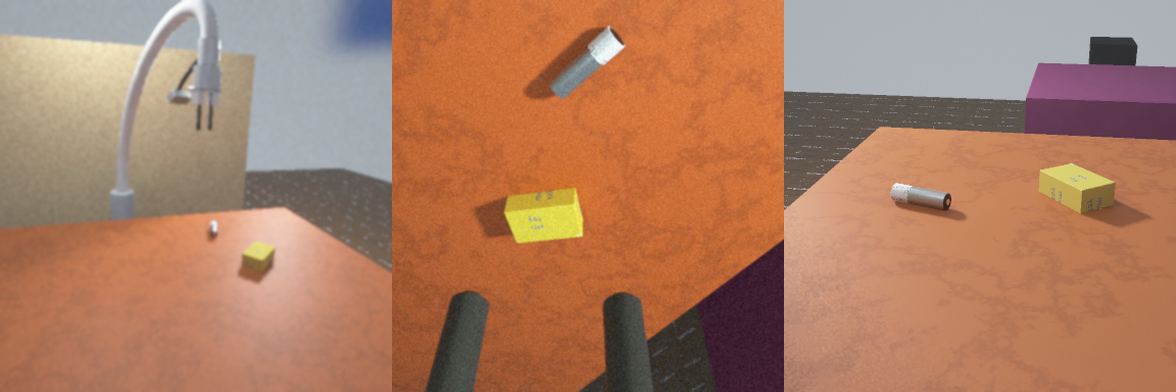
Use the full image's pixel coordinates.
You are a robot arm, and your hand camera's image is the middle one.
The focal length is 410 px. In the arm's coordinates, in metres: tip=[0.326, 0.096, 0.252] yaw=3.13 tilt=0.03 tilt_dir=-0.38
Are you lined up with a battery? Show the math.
Battery: at (587, 62)
Spot straight below the gripper: (576, 6)
Offset right in the image ≈ 0.010 m
Offset up in the image ≈ -0.038 m
Image right, in the arm's axes = (cos(yaw), sin(yaw)) = (cos(3.13), sin(3.13)) = (-1.000, 0.012)
Image up, in the arm's axes = (-sin(yaw), cos(yaw)) = (-0.012, -1.000)
Move = offset right × image right + offset up × image up = 0.010 × (-1.000, 0.012) + (-0.038) × (-0.012, -1.000) = (-0.010, 0.038) m
Target = tip + move = (0.326, 0.096) + (-0.010, 0.038) = (0.316, 0.134) m
Distance to move = √((-0.010)² + 0.038²) = 0.039 m
Lined up (within 0.02 m)? 0.039 ≥ 0.02, so no
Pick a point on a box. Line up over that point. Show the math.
Box: at (544, 216)
Spot straight below the gripper: (576, 6)
Offset right in the image ≈ -0.034 m
Offset up in the image ≈ -0.209 m
Image right, in the arm's axes = (cos(yaw), sin(yaw)) = (cos(3.13), sin(3.13)) = (-1.000, 0.012)
Image up, in the arm's axes = (-sin(yaw), cos(yaw)) = (-0.012, -1.000)
Move = offset right × image right + offset up × image up = -0.034 × (-1.000, 0.012) + (-0.209) × (-0.012, -1.000) = (0.037, 0.209) m
Target = tip + move = (0.326, 0.096) + (0.037, 0.209) = (0.363, 0.305) m
Distance to move = √(0.037² + 0.209²) = 0.212 m
Lined up to begin with (within 0.02 m)? 0.212 ≥ 0.02, so no
